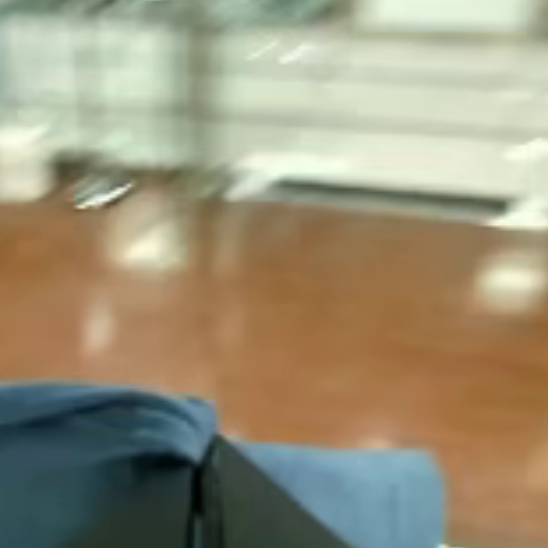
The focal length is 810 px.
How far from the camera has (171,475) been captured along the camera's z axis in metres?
0.164

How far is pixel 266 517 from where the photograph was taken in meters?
0.144

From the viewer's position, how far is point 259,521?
0.467ft

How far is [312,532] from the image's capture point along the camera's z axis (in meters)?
0.139

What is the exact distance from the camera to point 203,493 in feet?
0.554

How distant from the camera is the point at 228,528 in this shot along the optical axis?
0.145 m

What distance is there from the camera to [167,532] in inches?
5.36
